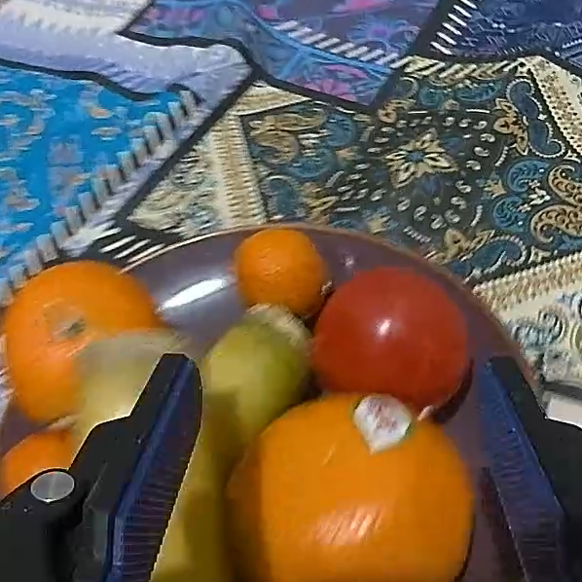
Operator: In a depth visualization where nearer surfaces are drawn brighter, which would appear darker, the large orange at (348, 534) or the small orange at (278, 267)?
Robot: the small orange
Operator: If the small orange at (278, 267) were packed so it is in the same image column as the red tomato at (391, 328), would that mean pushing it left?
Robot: no
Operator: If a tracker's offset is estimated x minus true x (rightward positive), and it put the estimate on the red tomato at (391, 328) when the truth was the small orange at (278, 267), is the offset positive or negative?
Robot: positive
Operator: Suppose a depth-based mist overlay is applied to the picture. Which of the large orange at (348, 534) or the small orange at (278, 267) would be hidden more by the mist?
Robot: the small orange
